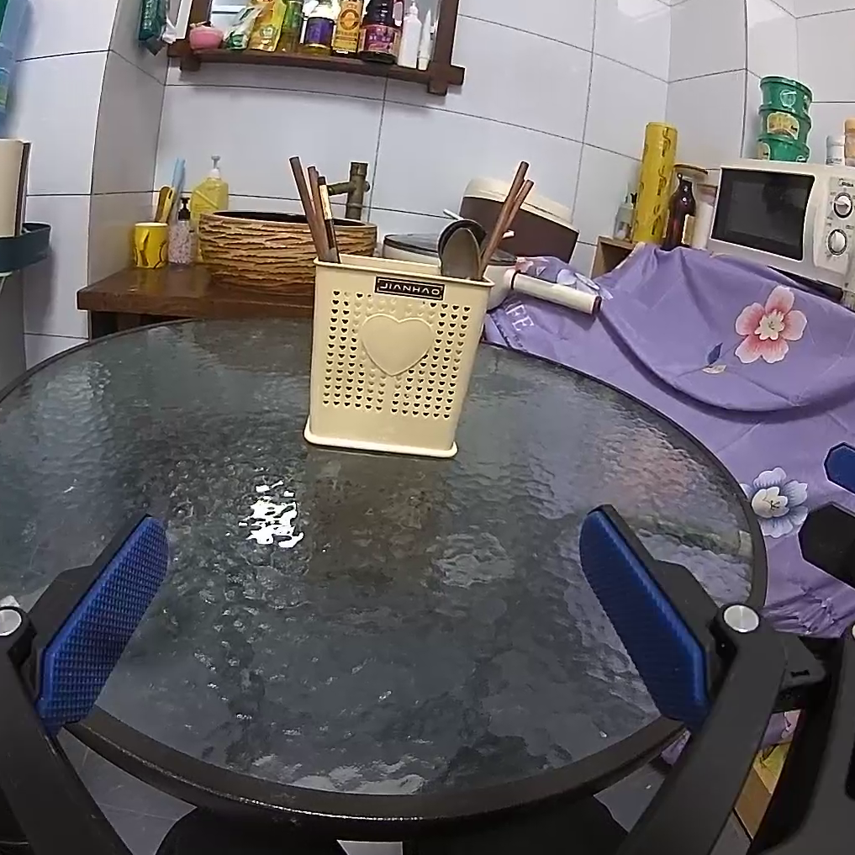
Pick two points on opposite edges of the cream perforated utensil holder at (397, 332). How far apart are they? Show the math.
Real size ≈ 13.1 cm
Edges: (311, 347), (472, 364)
Size in pixels = √((472 - 311)² + (364 - 347)²) = 162 px
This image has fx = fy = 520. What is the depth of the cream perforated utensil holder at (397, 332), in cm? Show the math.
Distance = focal length · real size / size in pixels = 520 · 13.1 / 162 = 42.0 cm
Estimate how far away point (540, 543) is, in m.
0.335
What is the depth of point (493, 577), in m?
0.299
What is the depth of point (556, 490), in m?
0.412
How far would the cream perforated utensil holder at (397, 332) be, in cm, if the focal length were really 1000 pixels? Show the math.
Distance = focal length · real size / size in pixels = 1000 · 13.1 / 162 = 80.9 cm
